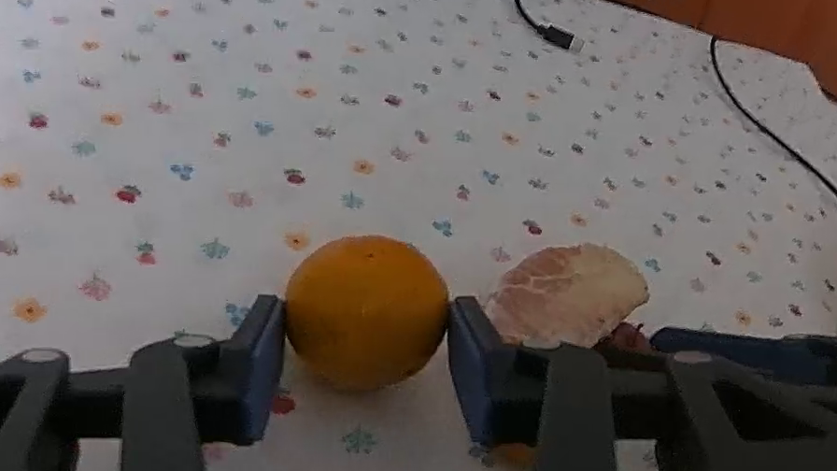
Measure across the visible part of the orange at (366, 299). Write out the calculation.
Actual size ≈ 3.5 cm
Edges: (366, 235), (366, 392)
Size in pixels = 392 − 235 = 157 px
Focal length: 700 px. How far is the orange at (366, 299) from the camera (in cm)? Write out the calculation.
Distance from the camera = focal length × actual size ÷ size in pixels = 700 × 3.5 ÷ 157 = 15.6 cm
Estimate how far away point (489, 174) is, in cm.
26.9
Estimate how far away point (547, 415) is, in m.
0.081
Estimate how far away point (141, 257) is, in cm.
18.2
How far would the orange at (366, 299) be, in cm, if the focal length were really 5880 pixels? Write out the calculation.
Distance from the camera = focal length × actual size ÷ size in pixels = 5880 × 3.5 ÷ 157 = 131.1 cm
